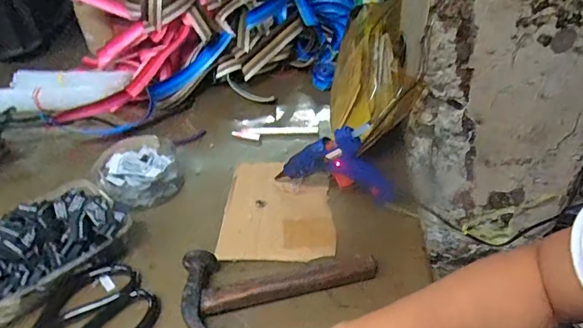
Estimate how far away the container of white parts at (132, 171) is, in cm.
55.2
